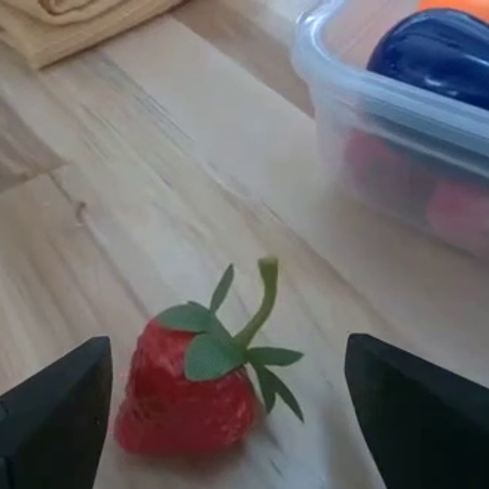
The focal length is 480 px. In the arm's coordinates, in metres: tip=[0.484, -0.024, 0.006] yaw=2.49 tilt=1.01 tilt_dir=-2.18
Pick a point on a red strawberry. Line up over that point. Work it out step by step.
Red strawberry: at (193, 390)
Where the gripper would land: (230, 352)
Offset right in the picture ≈ -0.009 m
Offset up in the picture ≈ -0.010 m
Picture right, in the arm's axes = (cos(yaw), sin(yaw)) = (cos(2.49), sin(2.49)) = (-0.795, 0.606)
Picture up, in the arm's axes = (-sin(yaw), cos(yaw)) = (-0.606, -0.795)
Move = offset right × picture right + offset up × picture up = -0.009 × (-0.795, 0.606) + (-0.010) × (-0.606, -0.795) = (0.013, 0.002) m
Target = tip + move = (0.484, -0.024) + (0.013, 0.002) = (0.497, -0.022) m
Distance to move = √(0.013² + 0.002²) = 0.013 m
Lined up already (within 0.02 m)? 0.013 < 0.02, so yes
